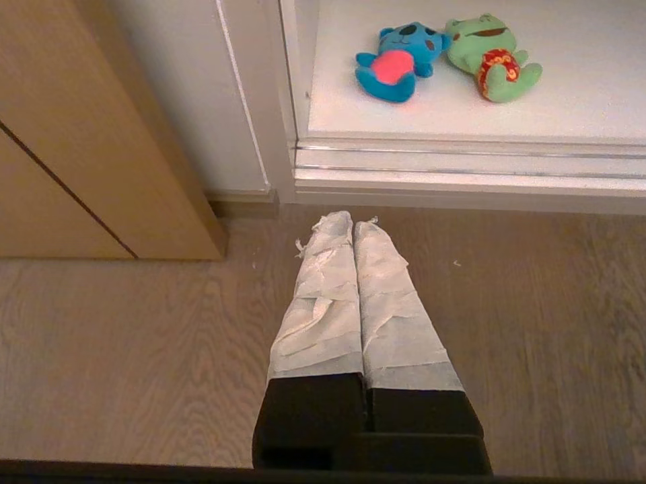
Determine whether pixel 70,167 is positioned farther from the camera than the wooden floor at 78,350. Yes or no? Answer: no
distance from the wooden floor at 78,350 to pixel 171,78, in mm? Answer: 508
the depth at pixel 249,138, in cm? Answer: 66.9
